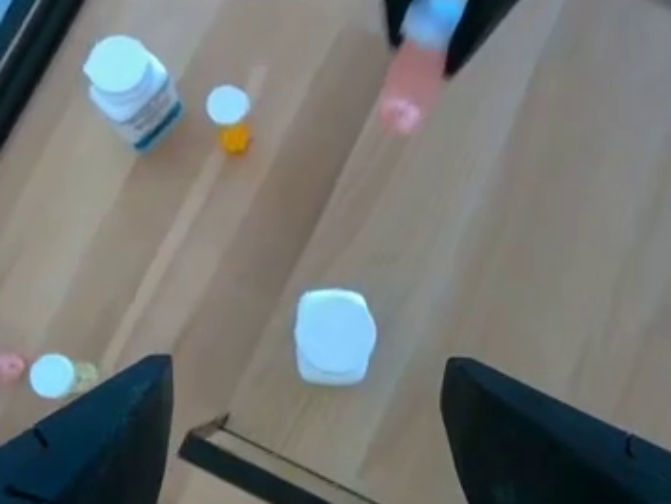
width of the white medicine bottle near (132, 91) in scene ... 49 millimetres
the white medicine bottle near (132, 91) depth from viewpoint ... 383 millimetres
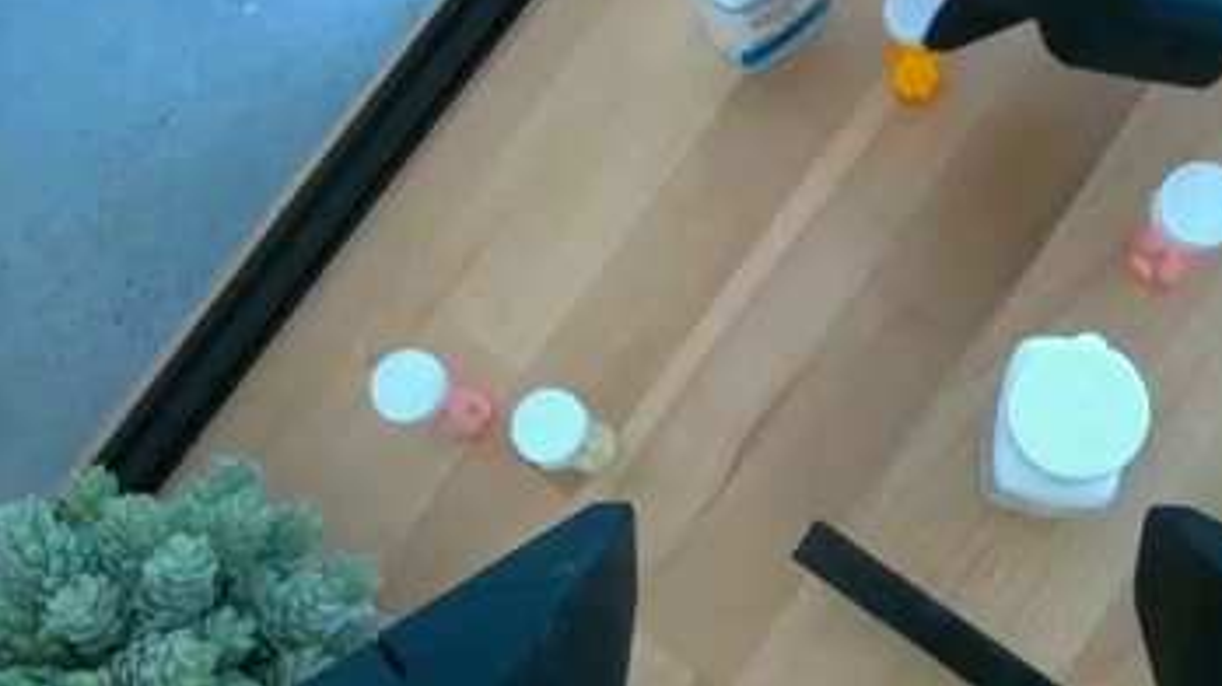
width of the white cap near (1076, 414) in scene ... 39 millimetres
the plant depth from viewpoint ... 332 millimetres
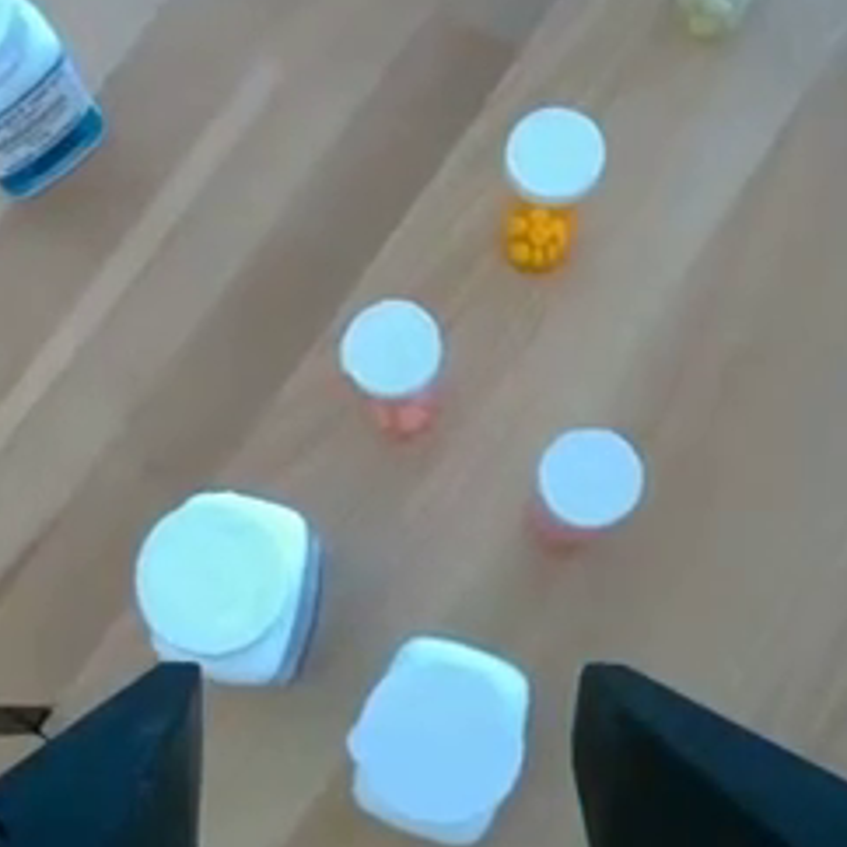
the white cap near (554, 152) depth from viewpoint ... 313 millimetres
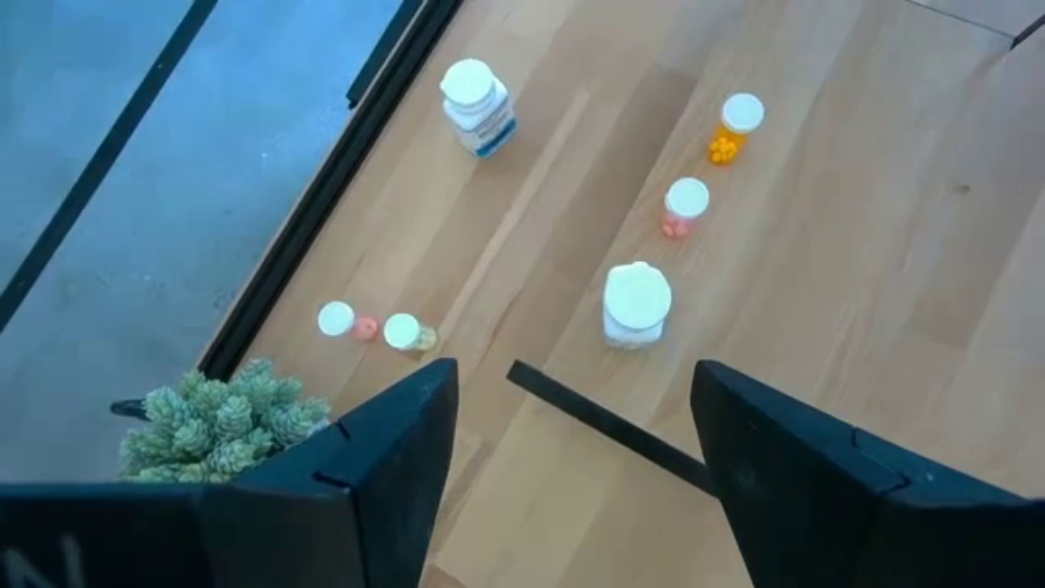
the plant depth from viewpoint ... 335 millimetres
